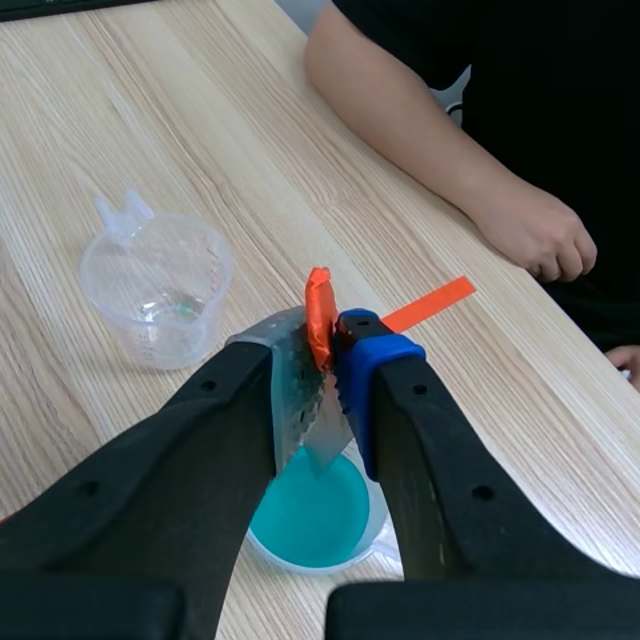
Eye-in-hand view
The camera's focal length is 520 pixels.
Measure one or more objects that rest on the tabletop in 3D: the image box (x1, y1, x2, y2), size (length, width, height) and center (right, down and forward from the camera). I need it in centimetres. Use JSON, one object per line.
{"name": "clear plastic measuring cup", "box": [79, 191, 232, 369], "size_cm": [10.5, 9.4, 8.4], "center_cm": [-11.2, -2.3, 40.4]}

